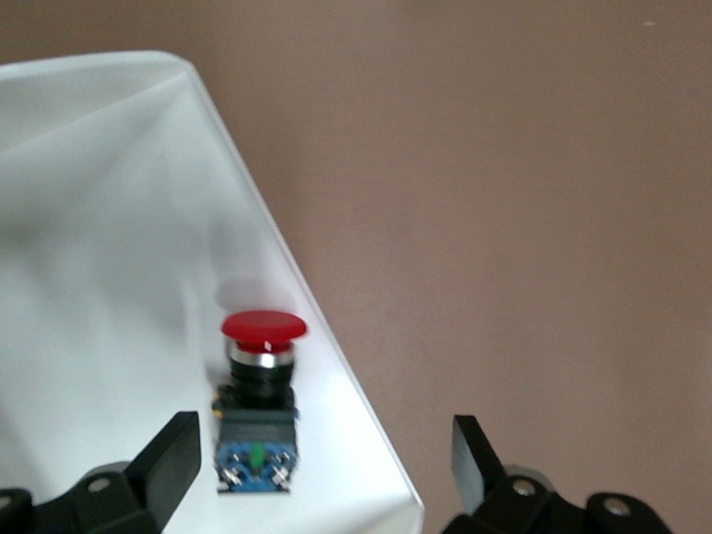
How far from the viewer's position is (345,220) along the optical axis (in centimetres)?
36.4

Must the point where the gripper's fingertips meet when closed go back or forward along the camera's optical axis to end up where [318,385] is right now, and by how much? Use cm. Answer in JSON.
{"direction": "forward", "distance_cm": 6.1}

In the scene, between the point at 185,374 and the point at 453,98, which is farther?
the point at 453,98

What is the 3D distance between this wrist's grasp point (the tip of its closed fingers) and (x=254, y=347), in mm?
54

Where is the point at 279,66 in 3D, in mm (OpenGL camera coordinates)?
(-64, 164, -346)

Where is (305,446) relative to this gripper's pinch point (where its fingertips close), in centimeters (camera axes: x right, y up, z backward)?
(-1.7, -3.4, -6.2)

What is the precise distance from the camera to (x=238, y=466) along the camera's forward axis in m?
0.194

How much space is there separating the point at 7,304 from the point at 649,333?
50.3 centimetres

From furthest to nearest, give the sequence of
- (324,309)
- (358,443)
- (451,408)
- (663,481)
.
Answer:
(663,481) > (451,408) > (324,309) > (358,443)

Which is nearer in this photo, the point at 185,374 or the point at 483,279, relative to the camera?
the point at 185,374

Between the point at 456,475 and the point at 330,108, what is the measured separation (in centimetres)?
29.8

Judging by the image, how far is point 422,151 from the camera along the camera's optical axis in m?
0.371

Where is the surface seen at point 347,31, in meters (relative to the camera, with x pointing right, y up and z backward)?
(-0.009, 0.196, -0.353)

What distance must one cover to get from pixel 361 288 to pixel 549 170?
0.203m

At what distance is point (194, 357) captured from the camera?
0.697 ft

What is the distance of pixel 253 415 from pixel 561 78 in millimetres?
385

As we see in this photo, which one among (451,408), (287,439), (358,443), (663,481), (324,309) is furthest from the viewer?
(663,481)

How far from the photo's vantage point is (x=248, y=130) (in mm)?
346

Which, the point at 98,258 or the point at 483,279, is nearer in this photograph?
the point at 98,258

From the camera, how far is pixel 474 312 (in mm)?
389

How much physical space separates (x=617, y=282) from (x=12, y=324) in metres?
0.462

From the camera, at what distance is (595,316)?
41.0cm

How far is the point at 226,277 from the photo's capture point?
0.211 m

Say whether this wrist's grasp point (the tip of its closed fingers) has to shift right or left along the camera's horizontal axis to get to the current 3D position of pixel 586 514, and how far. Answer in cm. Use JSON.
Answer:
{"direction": "right", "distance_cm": 6.3}

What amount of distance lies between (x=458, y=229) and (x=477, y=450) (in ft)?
0.912

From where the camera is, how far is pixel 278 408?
0.197 metres

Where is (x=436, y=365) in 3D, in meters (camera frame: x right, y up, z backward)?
(0.070, -0.087, -0.387)
